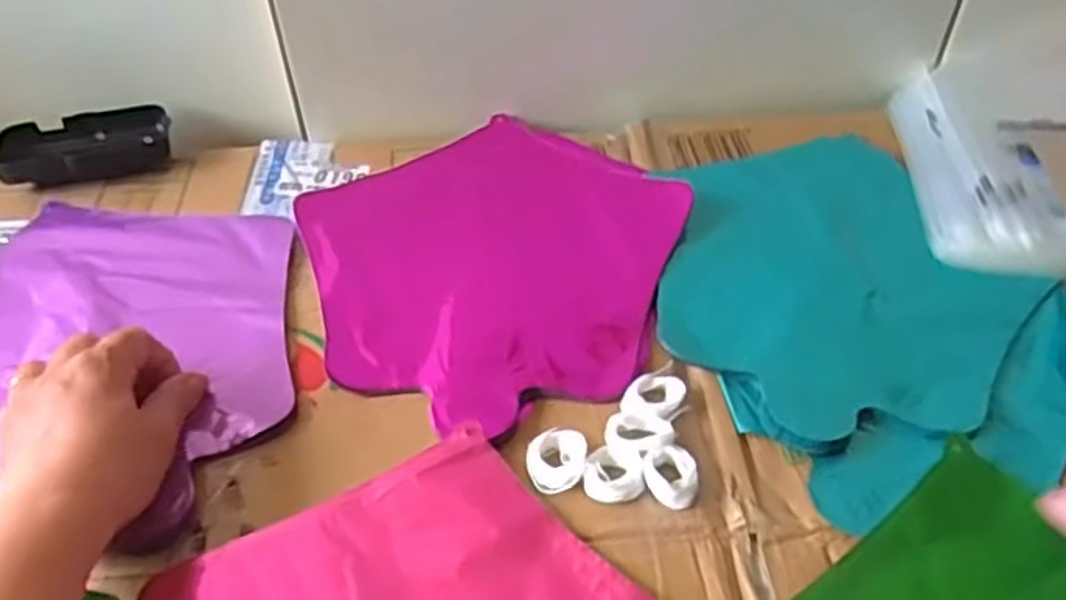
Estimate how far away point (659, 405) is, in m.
0.448
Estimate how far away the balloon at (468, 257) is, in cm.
52.8
